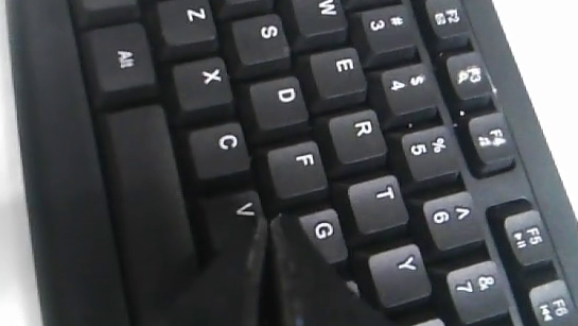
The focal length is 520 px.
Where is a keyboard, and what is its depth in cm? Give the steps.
Location: (227, 63)
Endpoints: (22, 156), (550, 156)
Span in the image = 550 − 22 = 528 px
Actual span ≈ 14.8 cm
Depth = focal length × actual span ÷ span in the image = 520 × 14.8 ÷ 528 = 14.6 cm
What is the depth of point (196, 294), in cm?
8.1
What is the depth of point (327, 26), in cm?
15.2
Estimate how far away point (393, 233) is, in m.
0.14
